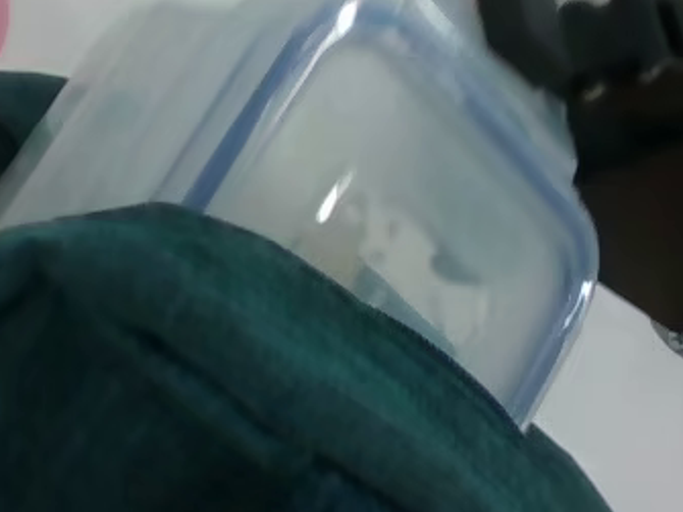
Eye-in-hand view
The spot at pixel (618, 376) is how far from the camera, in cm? 64.8
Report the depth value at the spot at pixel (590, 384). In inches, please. 24.5
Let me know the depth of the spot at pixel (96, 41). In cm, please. 46.4
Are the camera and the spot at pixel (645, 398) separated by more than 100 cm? no
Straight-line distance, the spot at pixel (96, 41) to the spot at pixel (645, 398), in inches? 13.8
